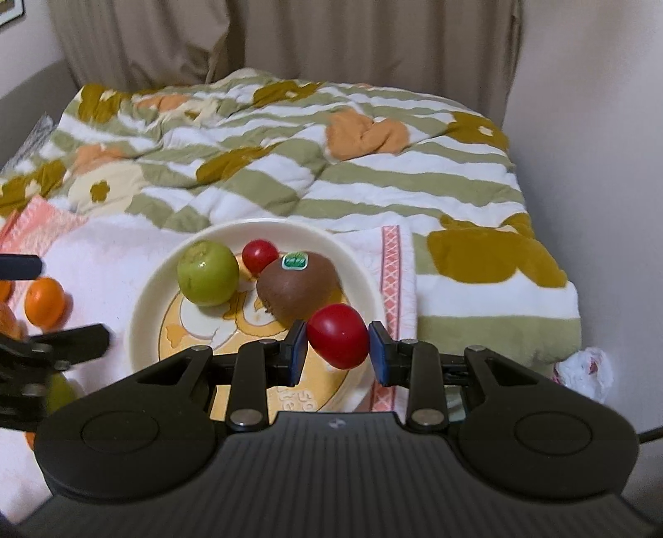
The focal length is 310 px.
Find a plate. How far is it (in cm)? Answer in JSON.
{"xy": [149, 298], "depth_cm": 22.7}
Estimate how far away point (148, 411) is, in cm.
5.1
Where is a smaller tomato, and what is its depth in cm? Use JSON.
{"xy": [260, 255], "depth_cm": 25.4}
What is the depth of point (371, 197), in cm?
63.7
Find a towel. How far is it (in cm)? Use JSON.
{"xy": [104, 257], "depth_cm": 29.0}
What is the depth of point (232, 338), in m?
0.23
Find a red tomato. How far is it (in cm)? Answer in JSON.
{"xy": [339, 336], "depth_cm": 13.4}
